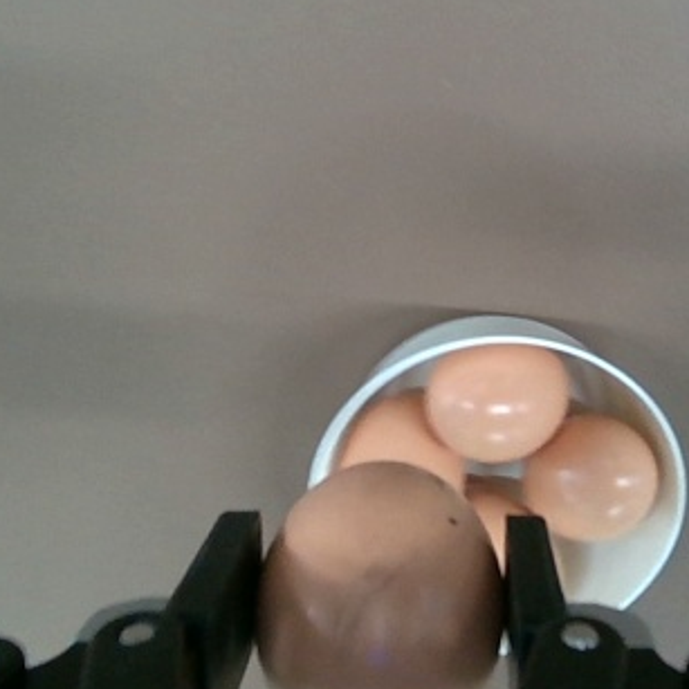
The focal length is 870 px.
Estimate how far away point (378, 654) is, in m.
0.13
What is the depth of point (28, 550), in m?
0.33
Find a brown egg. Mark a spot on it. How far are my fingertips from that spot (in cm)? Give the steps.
Where the fingertips would meet: at (385, 562), depth ≈ 16.4 cm
Brown egg: at (499, 393), depth ≈ 26.3 cm
Forward = object depth - fingertip depth = 26.3 - 16.4 = 9.9 cm
Right of the fingertips ≈ 2.8 cm
Down from the fingertips ≈ -1.5 cm
Distance = √(forward² + right² + down²) = √(9.9² + 2.8² + (-1.5)²) = 10.4 cm
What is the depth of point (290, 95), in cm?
27.4
